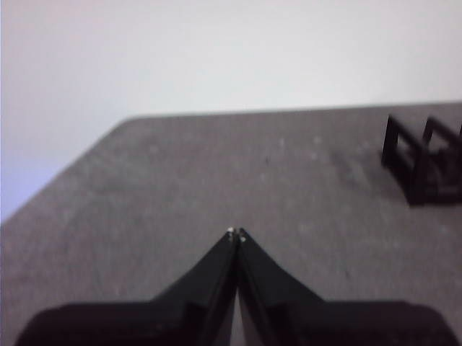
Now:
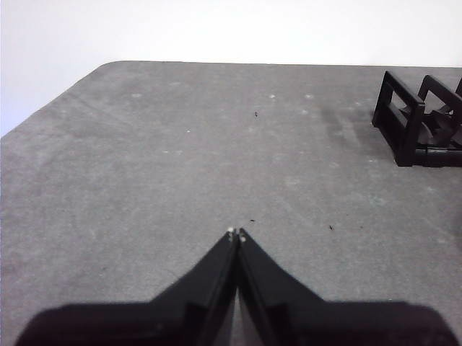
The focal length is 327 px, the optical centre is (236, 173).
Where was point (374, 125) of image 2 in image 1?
[383, 166]
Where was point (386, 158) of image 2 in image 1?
[398, 199]
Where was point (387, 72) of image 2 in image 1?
[390, 115]
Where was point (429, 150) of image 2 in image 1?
[439, 189]
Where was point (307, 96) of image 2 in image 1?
[316, 140]
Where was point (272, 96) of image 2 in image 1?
[282, 142]
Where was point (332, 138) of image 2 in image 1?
[342, 181]
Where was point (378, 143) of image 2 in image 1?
[389, 183]
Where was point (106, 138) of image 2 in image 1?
[127, 193]
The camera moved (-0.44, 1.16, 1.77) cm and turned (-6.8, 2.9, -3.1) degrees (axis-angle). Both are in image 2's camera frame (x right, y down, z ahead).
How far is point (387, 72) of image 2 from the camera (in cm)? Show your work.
Same point in image 1: (390, 115)
Lens distortion: small
Without the rotation = (390, 115) rotated by (6.8, -2.9, 3.1) degrees = (378, 84)
Shift in y = 84 - 72 = 12 px
Pixels from centre = 84 - 173 = -89 px
Depth = (focal length * move down - pixels from centre * move ahead) / shift = (327 * 1.16 - (-89) * 1.77) / 12 = (379.32 - (-157.53)) / 12 = 536.85 / 12 = 44.7 cm
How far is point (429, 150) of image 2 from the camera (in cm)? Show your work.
Same point in image 1: (439, 189)
Lens distortion: small
Without the rotation = (439, 189) rotated by (6.8, -2.9, 3.1) degrees = (417, 160)
Shift in x = 417 - 429 = -12 px
Pixels from centre = 417 - 236 = 181 px
Depth = (focal length * move right - pixels from centre * move ahead) / shift = (327 * (-0.44) - 181 * 1.77) / (-12) = (-143.88 - 320.37) / (-12) = -464.25 / (-12) = 38.7 cm
